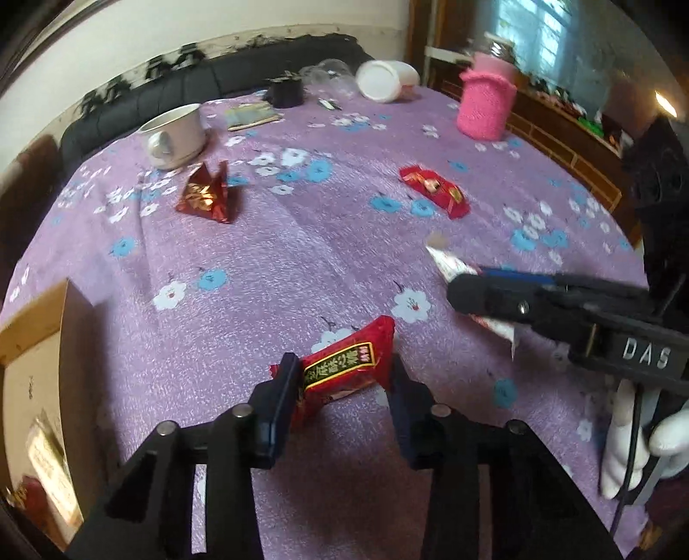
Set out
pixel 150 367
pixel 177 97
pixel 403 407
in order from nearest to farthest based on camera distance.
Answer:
pixel 403 407
pixel 150 367
pixel 177 97

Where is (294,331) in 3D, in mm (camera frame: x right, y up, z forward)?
(-26, -21, 141)

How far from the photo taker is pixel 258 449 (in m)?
0.06

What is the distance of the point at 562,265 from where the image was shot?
0.18m

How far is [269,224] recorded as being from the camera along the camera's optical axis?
0.613 ft

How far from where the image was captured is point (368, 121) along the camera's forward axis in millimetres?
321

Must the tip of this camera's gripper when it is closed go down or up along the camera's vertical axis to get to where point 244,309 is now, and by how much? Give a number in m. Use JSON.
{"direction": "up", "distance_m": 0.025}

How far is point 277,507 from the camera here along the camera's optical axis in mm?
88

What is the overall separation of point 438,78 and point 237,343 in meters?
1.48

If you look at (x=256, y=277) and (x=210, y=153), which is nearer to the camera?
(x=256, y=277)

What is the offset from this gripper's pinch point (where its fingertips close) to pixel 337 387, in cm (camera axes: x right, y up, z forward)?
(-0.2, -0.5, -2.3)

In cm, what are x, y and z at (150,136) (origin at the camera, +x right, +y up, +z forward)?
(-21.0, 17.0, 19.6)

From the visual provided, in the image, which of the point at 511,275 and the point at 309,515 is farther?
the point at 511,275

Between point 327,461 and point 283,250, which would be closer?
point 327,461

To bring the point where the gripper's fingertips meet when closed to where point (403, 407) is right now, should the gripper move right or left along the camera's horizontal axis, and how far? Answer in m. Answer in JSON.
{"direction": "right", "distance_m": 0.021}

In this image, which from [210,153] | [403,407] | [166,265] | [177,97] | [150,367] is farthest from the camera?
[177,97]

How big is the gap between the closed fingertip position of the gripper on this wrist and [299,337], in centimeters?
2.6

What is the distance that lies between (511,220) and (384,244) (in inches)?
5.43

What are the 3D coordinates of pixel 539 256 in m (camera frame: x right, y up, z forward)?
(0.172, 0.031, 0.183)

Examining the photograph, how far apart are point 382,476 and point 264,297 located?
4.57 inches

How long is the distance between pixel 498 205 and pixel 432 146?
0.12 metres

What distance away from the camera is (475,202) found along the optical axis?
21.8 centimetres

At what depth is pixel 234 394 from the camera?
0.12m

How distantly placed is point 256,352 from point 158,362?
6.2cm

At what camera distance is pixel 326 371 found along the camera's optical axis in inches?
4.21

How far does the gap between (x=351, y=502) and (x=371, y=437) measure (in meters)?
0.03

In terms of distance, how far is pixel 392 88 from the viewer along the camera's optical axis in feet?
1.15
